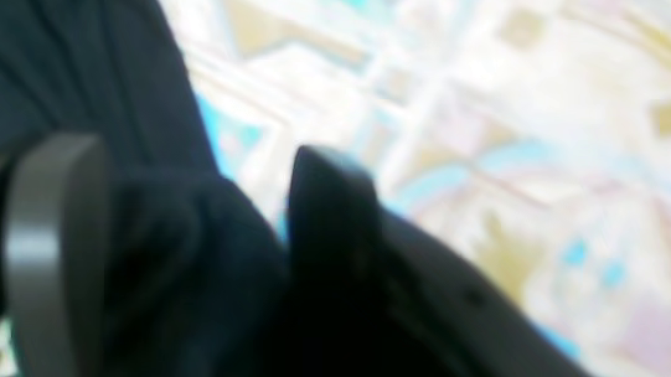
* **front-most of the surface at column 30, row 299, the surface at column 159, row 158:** surface at column 30, row 299
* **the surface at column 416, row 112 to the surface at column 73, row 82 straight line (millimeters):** 83
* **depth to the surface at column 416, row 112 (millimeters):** 163
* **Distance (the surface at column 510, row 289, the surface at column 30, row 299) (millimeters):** 110
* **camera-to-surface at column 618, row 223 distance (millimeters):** 155
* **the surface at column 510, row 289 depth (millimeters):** 159
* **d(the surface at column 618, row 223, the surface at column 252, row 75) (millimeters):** 86
